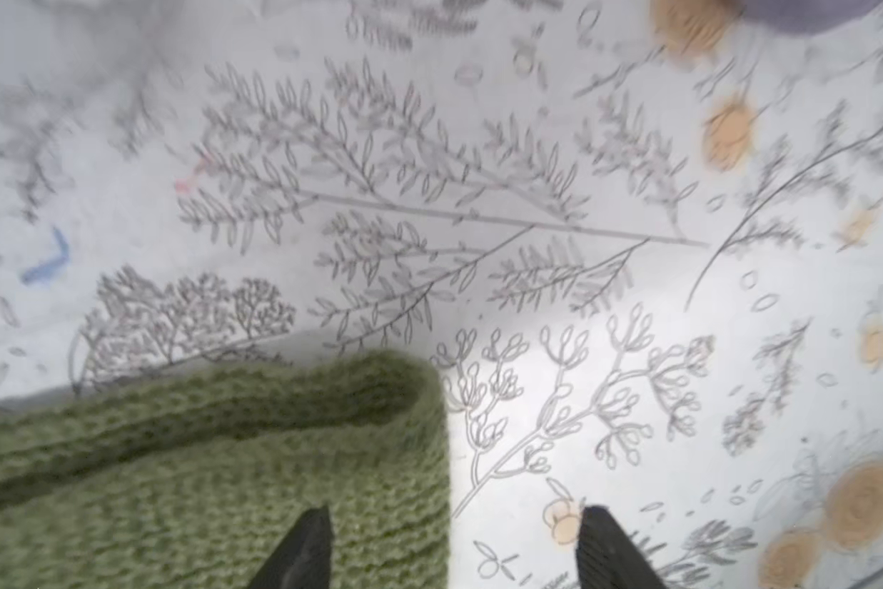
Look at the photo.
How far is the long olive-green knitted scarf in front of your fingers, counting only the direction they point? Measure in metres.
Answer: That'd be 0.013 m.
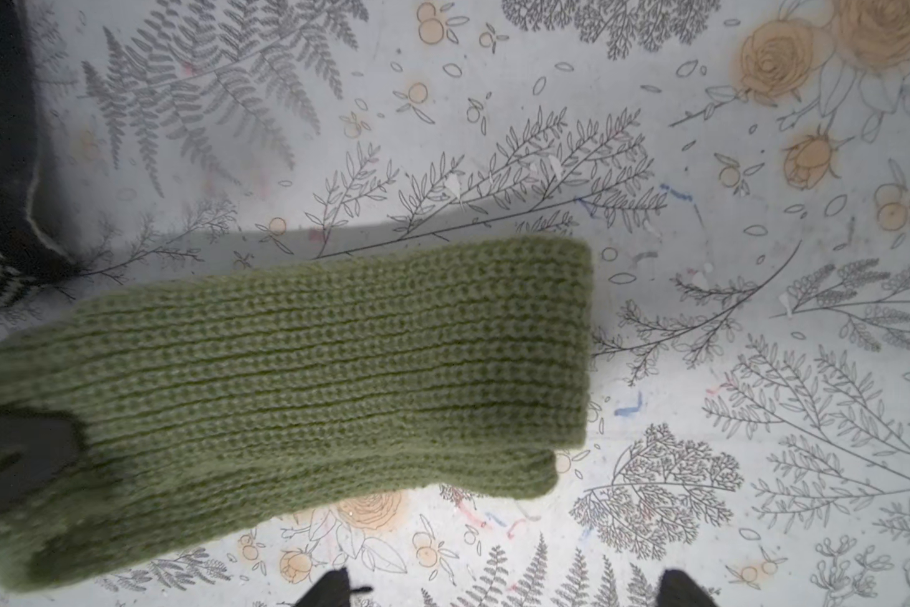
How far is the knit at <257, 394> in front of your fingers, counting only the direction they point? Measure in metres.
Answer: That'd be 0.081 m.
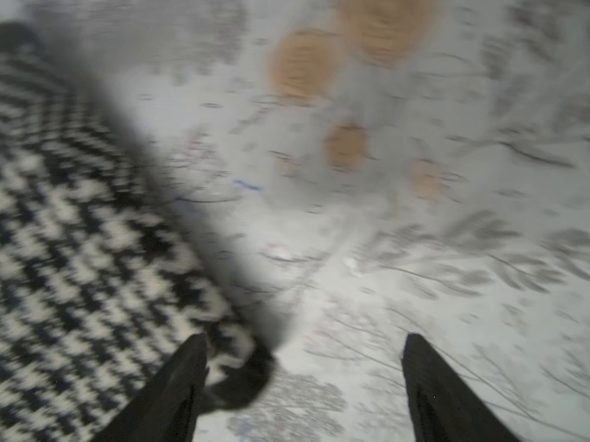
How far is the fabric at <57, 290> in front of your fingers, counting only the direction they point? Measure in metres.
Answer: That'd be 0.043 m.
